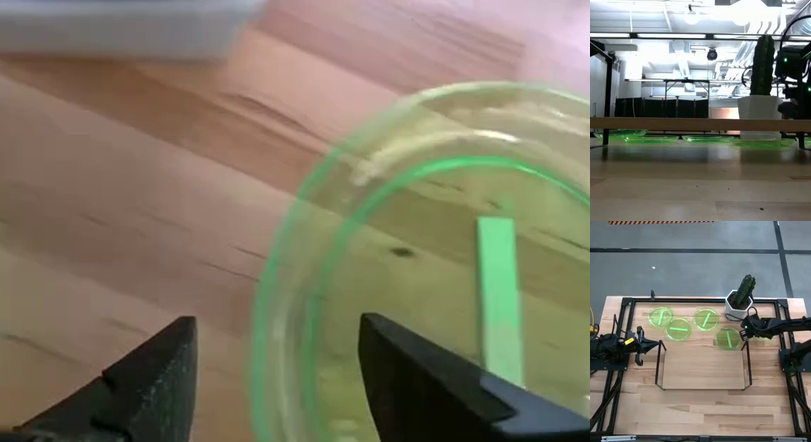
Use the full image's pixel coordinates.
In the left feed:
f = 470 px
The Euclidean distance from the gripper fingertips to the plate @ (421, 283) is 55 millimetres.
